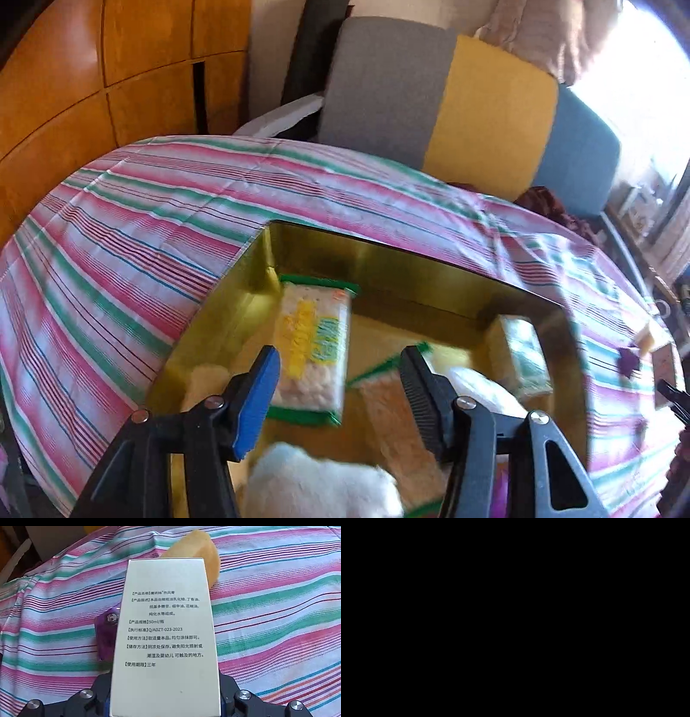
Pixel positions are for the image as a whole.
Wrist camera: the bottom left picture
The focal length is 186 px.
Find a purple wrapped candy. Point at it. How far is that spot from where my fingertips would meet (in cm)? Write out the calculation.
Where the fingertips would meet: at (165, 661), depth: about 12.9 cm
Purple wrapped candy: at (106, 631), depth: about 17.5 cm
Ahead = object depth - fingertip depth = 17.5 - 12.9 = 4.6 cm
Right of the fingertips: about -5.7 cm
Down from the fingertips: about -1.6 cm
Distance = sqrt(ahead^2 + right^2 + down^2) = sqrt(4.6^2 + (-5.7)^2 + (-1.6)^2) = 7.5 cm
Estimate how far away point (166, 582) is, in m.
0.108
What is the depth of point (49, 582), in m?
0.302
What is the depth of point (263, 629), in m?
0.160
